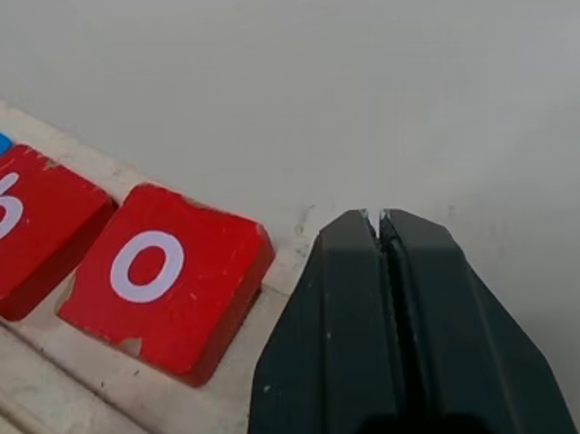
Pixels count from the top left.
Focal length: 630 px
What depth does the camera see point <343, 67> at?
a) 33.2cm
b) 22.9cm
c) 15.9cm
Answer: c
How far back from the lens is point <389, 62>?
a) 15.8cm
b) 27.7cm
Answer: a
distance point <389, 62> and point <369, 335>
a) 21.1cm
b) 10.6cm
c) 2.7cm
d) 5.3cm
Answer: b
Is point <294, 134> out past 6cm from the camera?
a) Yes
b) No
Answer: a
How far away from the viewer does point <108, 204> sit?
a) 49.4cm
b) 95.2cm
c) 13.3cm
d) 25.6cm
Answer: c
